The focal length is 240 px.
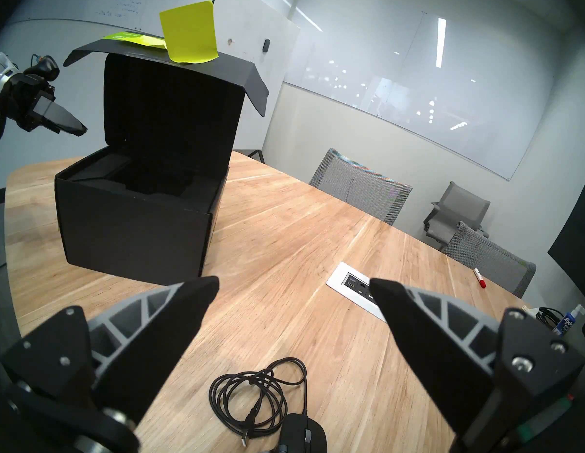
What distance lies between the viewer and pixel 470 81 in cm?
188.1

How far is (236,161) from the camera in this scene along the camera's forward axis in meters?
1.031

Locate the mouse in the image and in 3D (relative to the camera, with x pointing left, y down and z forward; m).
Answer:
(299, 438), at (-0.008, 0.228, 0.224)

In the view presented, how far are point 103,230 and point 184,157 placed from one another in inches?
8.78

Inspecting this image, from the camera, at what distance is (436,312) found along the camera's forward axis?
73mm

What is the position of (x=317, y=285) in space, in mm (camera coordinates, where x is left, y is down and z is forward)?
(-55, 128, 509)

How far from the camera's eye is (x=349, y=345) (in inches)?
15.77

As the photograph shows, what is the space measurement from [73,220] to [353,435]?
48.0 cm

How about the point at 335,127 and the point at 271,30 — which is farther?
the point at 335,127

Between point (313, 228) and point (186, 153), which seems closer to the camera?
point (186, 153)

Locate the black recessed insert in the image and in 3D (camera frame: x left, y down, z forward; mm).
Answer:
(147, 182), at (283, -84, 436)

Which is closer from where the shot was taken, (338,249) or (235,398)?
(235,398)

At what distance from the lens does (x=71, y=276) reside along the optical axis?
0.312m

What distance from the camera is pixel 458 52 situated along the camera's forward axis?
1.842 m

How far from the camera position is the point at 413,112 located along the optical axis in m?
2.215

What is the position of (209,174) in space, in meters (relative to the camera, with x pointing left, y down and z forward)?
(0.160, -0.100, 0.446)

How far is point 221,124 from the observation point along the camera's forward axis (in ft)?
1.452

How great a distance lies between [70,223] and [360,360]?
0.495 metres

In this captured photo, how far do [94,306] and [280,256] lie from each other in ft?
1.197
